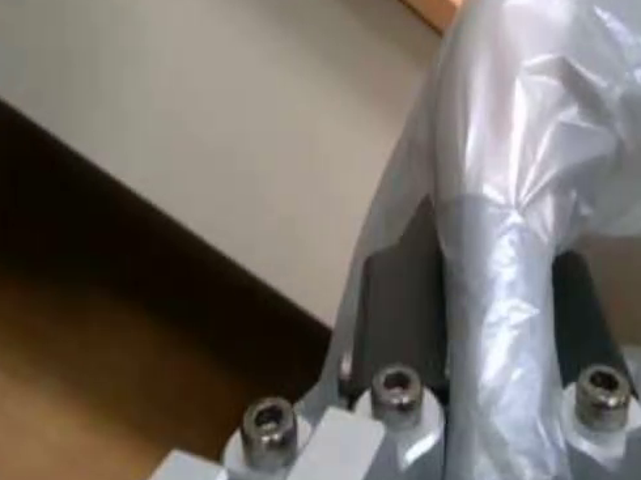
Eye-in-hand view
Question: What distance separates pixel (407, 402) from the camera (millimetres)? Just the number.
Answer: 97

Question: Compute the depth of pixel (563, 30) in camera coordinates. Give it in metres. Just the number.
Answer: 0.134

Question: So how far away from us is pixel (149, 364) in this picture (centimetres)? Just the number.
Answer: 59.3

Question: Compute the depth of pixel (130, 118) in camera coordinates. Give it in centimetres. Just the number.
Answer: 34.1

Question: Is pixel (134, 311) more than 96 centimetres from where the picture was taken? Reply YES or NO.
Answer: NO

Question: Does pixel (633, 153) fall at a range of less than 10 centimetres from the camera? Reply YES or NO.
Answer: NO

